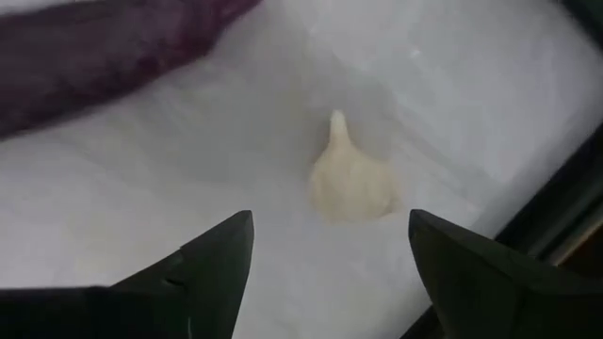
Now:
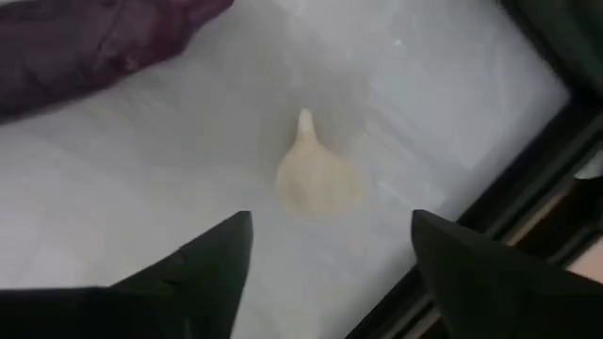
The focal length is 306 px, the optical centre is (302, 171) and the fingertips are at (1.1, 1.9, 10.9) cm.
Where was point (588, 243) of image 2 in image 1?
out of view
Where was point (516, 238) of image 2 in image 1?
[562, 258]
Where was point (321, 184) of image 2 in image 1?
[353, 191]
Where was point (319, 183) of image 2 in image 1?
[352, 190]
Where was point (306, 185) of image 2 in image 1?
[339, 192]
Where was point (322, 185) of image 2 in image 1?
[355, 193]
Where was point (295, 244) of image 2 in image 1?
[327, 254]
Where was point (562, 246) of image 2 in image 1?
out of view
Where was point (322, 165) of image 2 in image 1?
[356, 169]
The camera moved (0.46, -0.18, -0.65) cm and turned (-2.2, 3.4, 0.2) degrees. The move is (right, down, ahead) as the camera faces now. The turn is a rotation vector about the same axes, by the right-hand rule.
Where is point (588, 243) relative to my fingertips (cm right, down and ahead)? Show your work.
In image 1: out of view, so can't triangulate
Depth ≈ 17.7 cm
Right of the camera ≈ 16.8 cm
Down from the camera ≈ 4.2 cm
From the fingertips = (right, down, depth) - fingertips = (16.8, 4.2, 17.7) - (1.1, 1.9, 10.9) = (15.7, 2.3, 6.8) cm
Between the fingers? no
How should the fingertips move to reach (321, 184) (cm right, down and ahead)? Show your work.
In image 1: (353, 191)
Lens distortion: small
Without the rotation = (353, 191) rotated by (2.2, -3.4, -0.2) degrees = (334, 179)
Shift in x = 334 - 321 = 13 px
Pixels from centre = 334 - 302 = 32 px
Depth = (focal length · move right - pixels from centre · move ahead) / shift = (306 · 0.46 - 32 · (-0.65)) / 13 = (140.76 - (-20.8)) / 13 = 161.56 / 13 = 12.4 cm
Right of the camera = (x - centre x) · depth / focal length = (321 - 302) · 12.4 / 306 = 0.8 cm
Down from the camera = (y - centre y) · depth / focal length = (184 - 171) · 12.4 / 306 = 0.5 cm
From the fingertips = (right, down, depth) - fingertips = (0.8, 0.5, 12.4) - (1.1, 1.9, 10.9) = (-0.3, -1.4, 1.5) cm
Between the fingers? no
